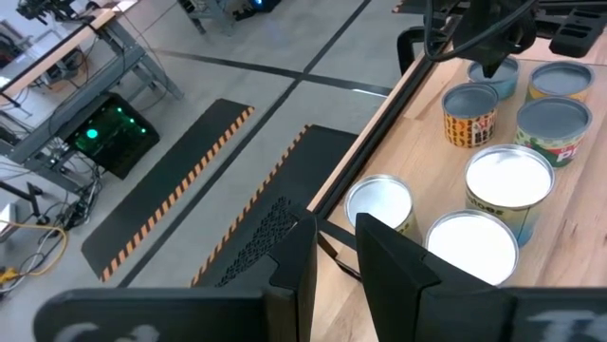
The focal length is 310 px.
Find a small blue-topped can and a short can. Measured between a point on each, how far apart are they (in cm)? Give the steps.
Small blue-topped can: pixel (505, 80), depth ≈ 42.7 cm
Short can: pixel (470, 100), depth ≈ 39.3 cm
Offset in the image plane ≈ 7.6 cm
Depth offset = 42.7 - 39.3 = 3.4 cm
Total distance = √(offset in the image plane² + depth offset²) = √(7.6² + 3.4²) = 8.3 cm
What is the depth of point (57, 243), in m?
2.25
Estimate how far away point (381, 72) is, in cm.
194.1
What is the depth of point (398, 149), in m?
0.51
